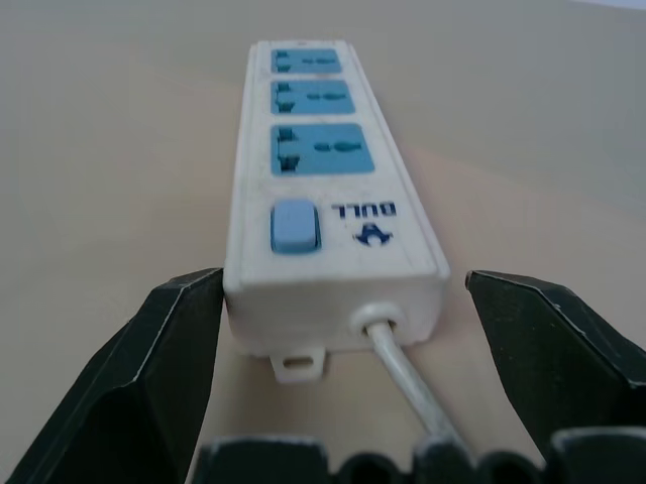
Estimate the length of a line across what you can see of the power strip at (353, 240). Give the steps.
Actual span ≈ 5.7 cm
Edges: (227, 248), (435, 235)
Apparent span = sqrt((435 - 227)^2 + (248 - 235)^2) = 208 px
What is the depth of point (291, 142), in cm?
14.1
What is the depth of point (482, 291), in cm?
9.6
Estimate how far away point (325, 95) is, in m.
0.169
